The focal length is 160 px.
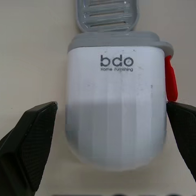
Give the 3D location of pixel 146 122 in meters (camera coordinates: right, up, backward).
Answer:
(0.026, -0.013, -0.086)

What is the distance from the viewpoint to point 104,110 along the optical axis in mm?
88

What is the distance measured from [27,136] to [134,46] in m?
0.074

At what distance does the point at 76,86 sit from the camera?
0.093 meters

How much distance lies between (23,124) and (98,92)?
0.136 feet

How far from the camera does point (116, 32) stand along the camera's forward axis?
0.098 metres

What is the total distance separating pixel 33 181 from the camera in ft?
0.219

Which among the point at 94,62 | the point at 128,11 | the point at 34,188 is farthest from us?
the point at 128,11

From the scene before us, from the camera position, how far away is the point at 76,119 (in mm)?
90

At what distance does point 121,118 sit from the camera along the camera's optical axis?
0.086 meters

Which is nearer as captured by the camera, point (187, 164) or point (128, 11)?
point (187, 164)

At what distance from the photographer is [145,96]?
8.8 centimetres

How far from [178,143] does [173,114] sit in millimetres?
17

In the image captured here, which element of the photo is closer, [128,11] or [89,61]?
[89,61]

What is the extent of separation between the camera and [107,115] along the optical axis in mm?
87

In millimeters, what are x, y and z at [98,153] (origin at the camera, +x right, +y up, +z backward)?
(1, -29, -84)

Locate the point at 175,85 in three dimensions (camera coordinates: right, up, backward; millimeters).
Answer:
(50, 8, -104)

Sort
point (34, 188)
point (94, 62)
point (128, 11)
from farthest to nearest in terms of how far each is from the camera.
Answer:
point (128, 11)
point (94, 62)
point (34, 188)

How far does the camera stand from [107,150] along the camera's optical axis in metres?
0.084

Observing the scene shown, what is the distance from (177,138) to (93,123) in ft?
0.152
